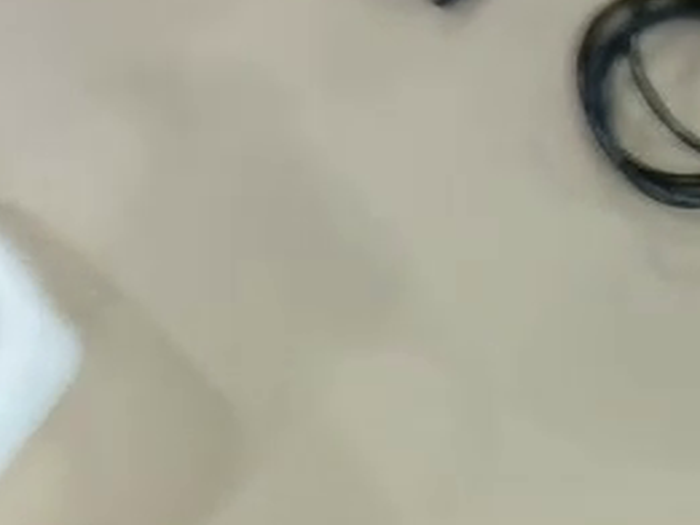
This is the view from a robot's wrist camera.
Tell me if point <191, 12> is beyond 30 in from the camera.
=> No
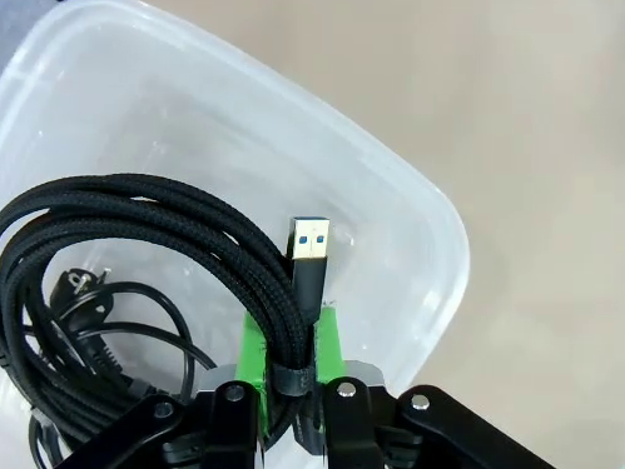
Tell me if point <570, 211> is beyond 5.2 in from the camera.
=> Yes
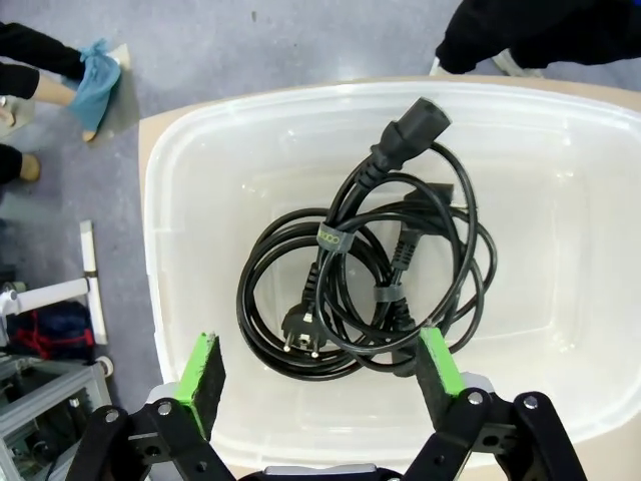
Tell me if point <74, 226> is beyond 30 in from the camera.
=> Yes
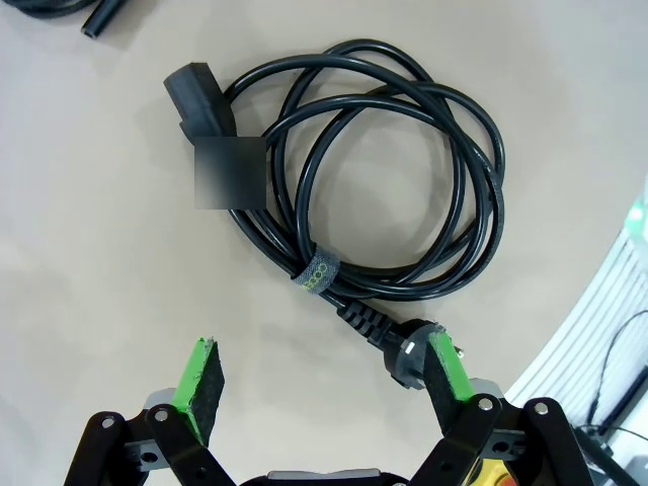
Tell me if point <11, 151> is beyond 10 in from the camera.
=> No
